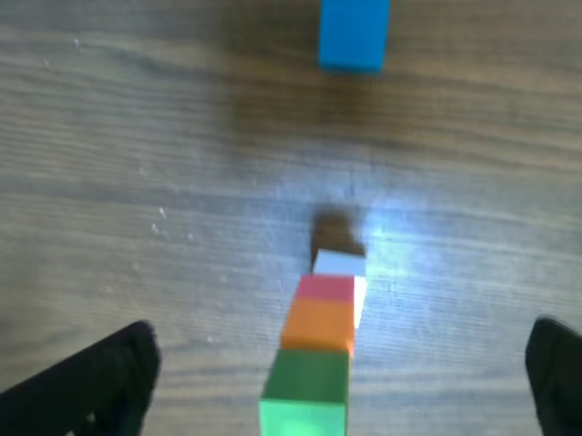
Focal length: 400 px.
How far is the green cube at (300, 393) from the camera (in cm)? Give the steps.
Real size ≈ 2.6 cm
Edges: (263, 393), (348, 393)
Size in the image = 348 - 263 = 85 px
Depth = focal length × real size / size in the image = 400 × 2.6 / 85 = 12.2 cm
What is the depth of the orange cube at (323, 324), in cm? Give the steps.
Real size ≈ 2.6 cm
Edges: (286, 321), (353, 328)
Size in the image = √((353 - 286)² + (328 - 321)²) = 67 px
Depth = focal length × real size / size in the image = 400 × 2.6 / 67 = 15.5 cm
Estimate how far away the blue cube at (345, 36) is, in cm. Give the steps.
Real size ≈ 2.6 cm
Edges: (320, 36), (386, 36)
Size in the image = 386 - 320 = 66 px
Depth = focal length × real size / size in the image = 400 × 2.6 / 66 = 15.8 cm
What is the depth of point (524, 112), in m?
0.19
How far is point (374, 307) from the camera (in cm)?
22.2
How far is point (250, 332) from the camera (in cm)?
23.2
